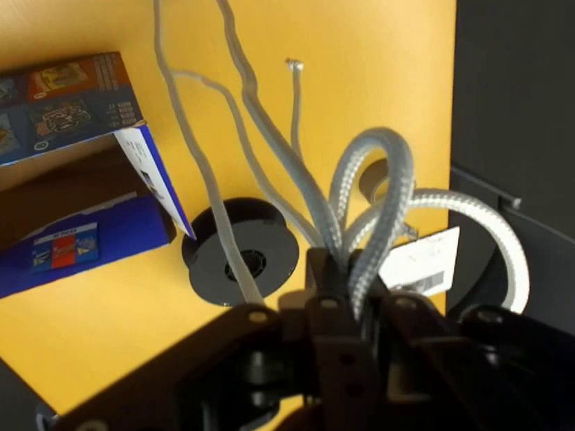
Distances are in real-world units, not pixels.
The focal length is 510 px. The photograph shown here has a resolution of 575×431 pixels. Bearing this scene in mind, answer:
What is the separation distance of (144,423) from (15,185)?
72.6cm

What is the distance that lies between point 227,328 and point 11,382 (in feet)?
7.910

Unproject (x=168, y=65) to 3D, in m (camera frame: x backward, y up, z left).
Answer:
(-0.679, 0.205, 0.163)

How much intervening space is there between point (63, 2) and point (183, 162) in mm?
275

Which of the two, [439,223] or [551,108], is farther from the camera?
[551,108]

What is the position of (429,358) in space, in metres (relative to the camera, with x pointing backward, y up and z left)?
(-0.101, -0.028, -0.027)

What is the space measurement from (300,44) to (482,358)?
683 millimetres

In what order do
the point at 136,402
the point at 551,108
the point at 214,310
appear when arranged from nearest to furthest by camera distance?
1. the point at 136,402
2. the point at 214,310
3. the point at 551,108

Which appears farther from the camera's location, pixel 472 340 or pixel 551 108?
pixel 551 108

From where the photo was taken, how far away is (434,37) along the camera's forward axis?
0.795 m

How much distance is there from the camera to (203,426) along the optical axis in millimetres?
100

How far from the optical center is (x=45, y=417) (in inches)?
45.45

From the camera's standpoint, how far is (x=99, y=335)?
3.056 feet

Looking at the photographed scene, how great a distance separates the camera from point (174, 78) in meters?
0.687

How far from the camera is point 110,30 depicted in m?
0.631

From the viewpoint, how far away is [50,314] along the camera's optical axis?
862 mm

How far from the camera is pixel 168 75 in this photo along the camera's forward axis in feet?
2.238

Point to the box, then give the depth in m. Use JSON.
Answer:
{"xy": [37, 113], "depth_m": 0.515}
